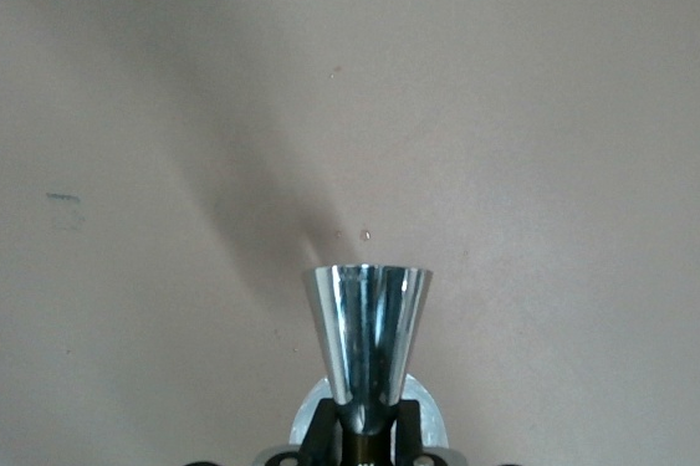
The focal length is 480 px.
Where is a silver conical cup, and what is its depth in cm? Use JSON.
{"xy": [364, 306], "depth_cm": 13.1}
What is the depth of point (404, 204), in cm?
33.5
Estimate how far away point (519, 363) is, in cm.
39.6
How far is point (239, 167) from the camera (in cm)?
31.5
